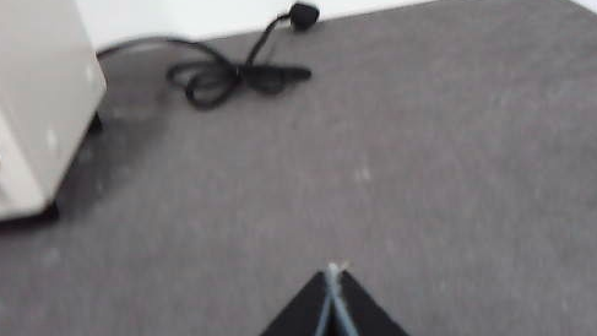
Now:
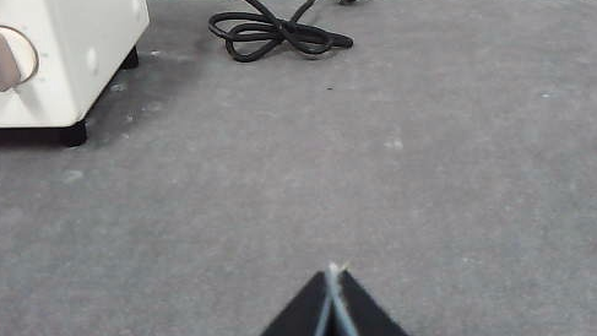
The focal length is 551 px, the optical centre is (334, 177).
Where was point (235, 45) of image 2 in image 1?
[196, 95]
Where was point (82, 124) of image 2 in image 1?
[53, 205]
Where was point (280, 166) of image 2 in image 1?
[253, 215]
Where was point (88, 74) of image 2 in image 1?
[51, 156]
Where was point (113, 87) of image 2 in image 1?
[80, 155]
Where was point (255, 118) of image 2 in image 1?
[224, 167]
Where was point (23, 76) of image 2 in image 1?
out of view
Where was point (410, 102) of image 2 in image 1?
[373, 127]
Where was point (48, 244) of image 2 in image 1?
[33, 335]
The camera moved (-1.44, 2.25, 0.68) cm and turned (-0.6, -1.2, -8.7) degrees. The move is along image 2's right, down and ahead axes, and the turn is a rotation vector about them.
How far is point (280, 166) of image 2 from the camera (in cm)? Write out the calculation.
Match in image 1: (253, 215)
Lens distortion: small
With the camera's turn undone = (253, 215) rotated by (0.6, 1.2, 8.7) degrees = (260, 197)
Disparity in y = 197 - 166 = 31 px
Pixels from centre = 197 - 177 = 20 px
Depth = (focal length * move down - pixels from centre * move ahead) / disparity = (551 * 2.25 - 20 * 0.68) / 31 = (1239.75 - 13.6) / 31 = 1226.15 / 31 = 39.6 cm
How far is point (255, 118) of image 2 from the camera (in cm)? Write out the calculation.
Match in image 1: (224, 167)
Lens distortion: small
With the camera's turn undone = (224, 167) rotated by (0.6, 1.2, 8.7) degrees = (239, 146)
Disparity in y = 146 - 118 = 28 px
Pixels from centre = 146 - 177 = -31 px
Depth = (focal length * move down - pixels from centre * move ahead) / disparity = (551 * 2.25 - (-31) * 0.68) / 28 = (1239.75 - (-21.08)) / 28 = 1260.83 / 28 = 45.0 cm
